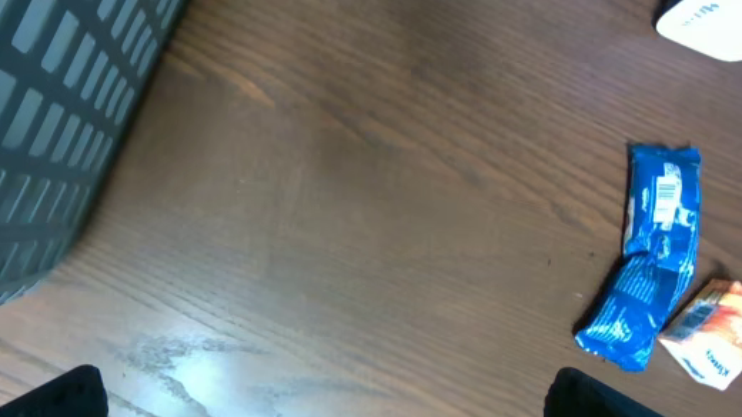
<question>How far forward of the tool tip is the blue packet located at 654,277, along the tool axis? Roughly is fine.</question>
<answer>24 cm more.</answer>
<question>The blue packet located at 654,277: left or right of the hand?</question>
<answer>Right.</answer>
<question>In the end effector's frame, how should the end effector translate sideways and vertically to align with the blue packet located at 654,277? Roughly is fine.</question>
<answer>The gripper should go 27 cm to the right and 12 cm down.</answer>
